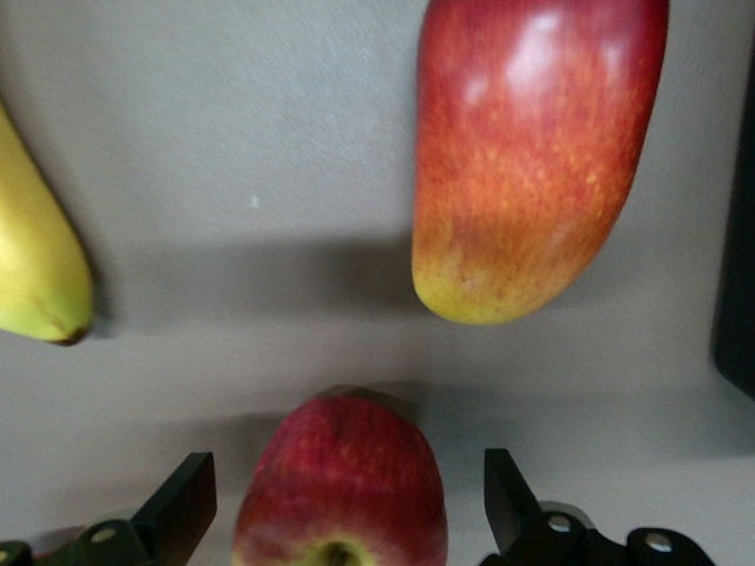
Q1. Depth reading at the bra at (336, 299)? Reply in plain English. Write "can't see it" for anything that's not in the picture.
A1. can't see it

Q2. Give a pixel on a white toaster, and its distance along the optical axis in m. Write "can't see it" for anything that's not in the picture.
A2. can't see it

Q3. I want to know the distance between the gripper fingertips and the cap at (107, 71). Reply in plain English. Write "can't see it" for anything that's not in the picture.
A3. can't see it

